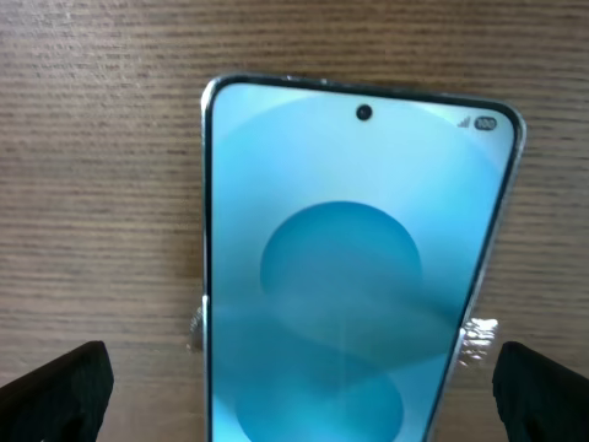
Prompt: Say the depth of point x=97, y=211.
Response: About 4.4 inches

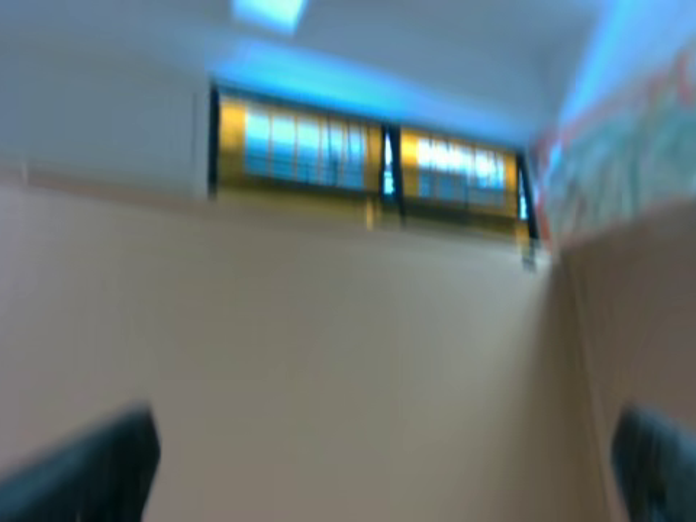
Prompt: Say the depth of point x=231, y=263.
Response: About 31.6 inches

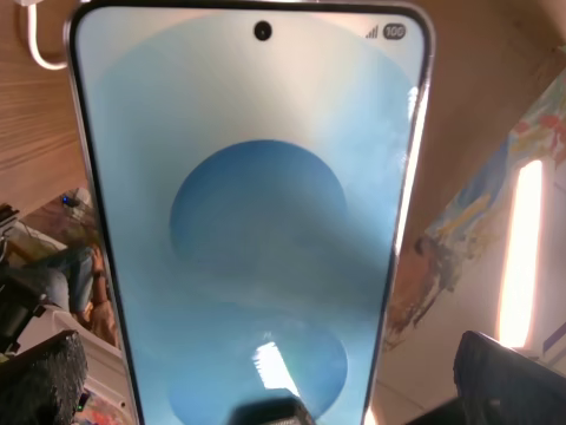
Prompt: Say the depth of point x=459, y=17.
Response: About 30.9 inches

